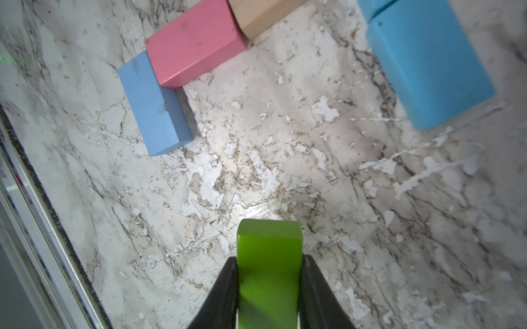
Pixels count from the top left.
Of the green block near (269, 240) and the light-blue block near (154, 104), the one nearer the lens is the green block.
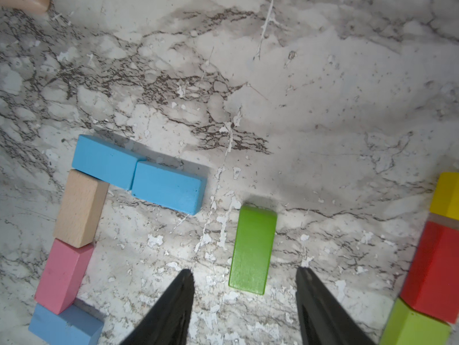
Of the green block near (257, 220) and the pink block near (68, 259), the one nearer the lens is the green block.
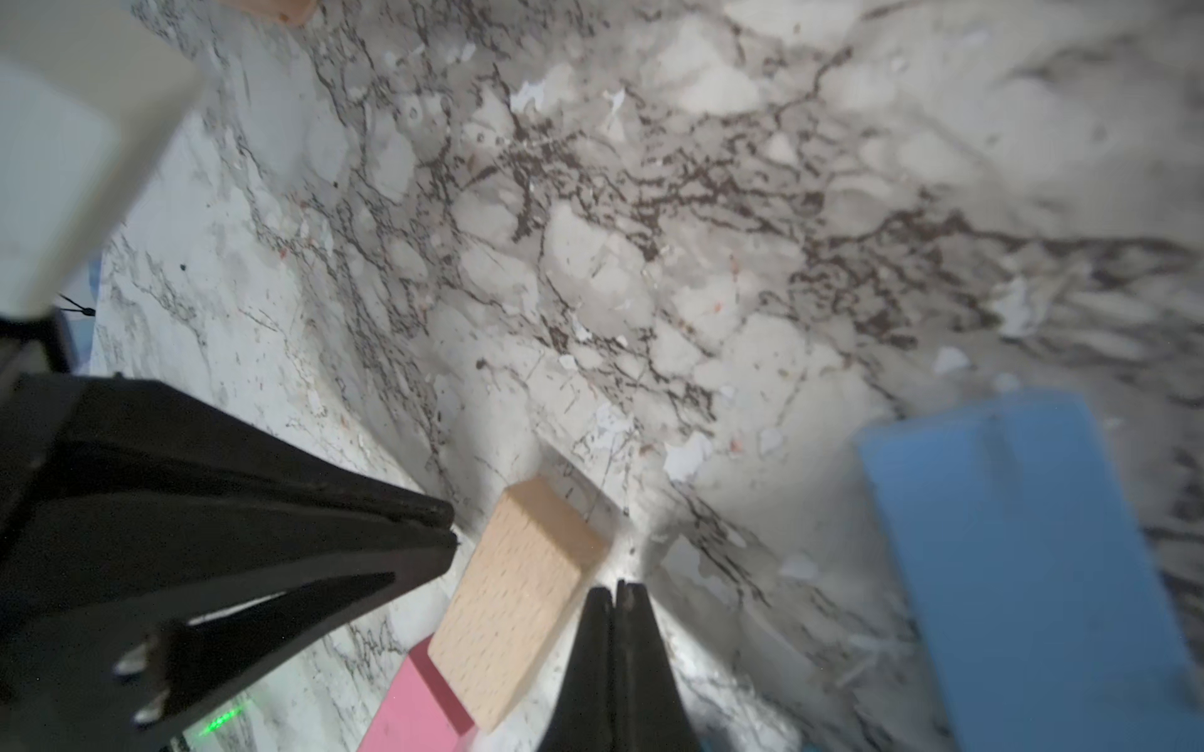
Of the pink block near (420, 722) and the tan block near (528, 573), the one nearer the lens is the tan block.
